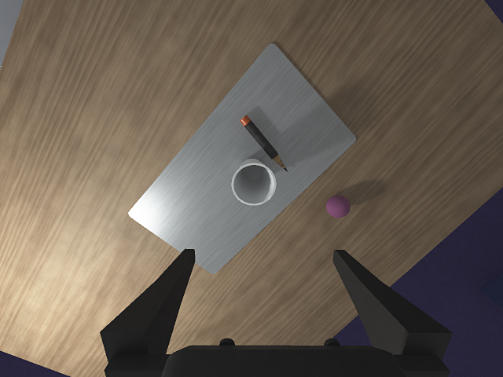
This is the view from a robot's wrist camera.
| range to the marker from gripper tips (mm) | 254 |
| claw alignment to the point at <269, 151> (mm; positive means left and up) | [-23, 33] |
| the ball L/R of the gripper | right |
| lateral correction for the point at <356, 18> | right |
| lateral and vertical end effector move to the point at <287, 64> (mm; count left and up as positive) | [-50, 172] |
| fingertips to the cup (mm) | 254 |
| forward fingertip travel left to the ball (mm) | 233 |
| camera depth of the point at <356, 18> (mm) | 327 |
